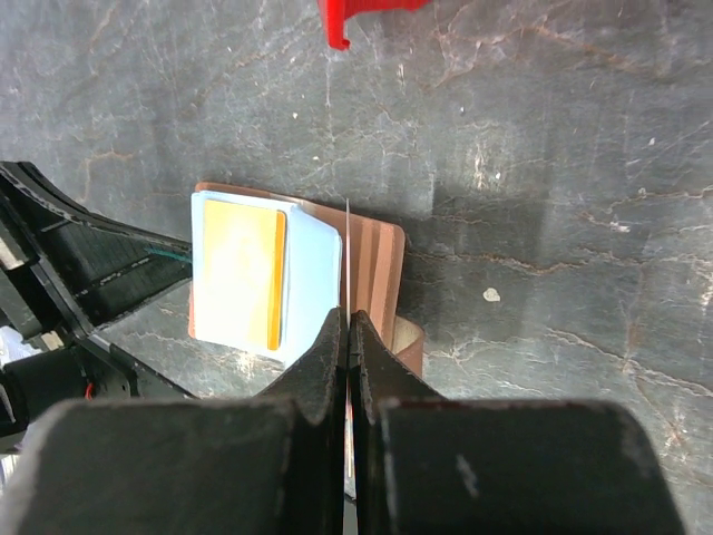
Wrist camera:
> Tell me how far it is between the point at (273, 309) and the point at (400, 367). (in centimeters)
16.5 cm.
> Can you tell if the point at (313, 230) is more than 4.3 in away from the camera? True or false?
True.
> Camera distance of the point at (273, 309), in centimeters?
25.1 cm.
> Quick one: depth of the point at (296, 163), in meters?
0.237 m.
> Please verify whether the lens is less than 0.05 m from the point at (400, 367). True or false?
False.
